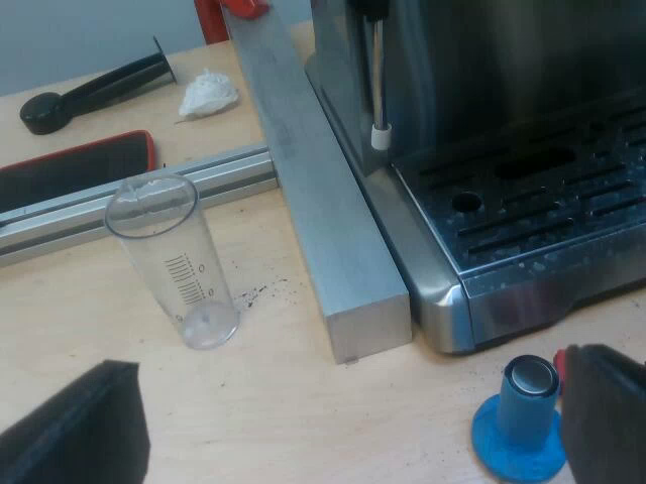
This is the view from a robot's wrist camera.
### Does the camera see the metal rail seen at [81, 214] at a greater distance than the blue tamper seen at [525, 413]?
Yes

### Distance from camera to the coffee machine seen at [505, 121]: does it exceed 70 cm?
No

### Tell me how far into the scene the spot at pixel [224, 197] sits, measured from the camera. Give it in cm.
Approximately 50.8 cm.

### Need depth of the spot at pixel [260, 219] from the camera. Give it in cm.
Close to 49.3 cm.

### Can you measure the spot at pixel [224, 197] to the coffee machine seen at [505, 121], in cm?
About 22.8 cm.

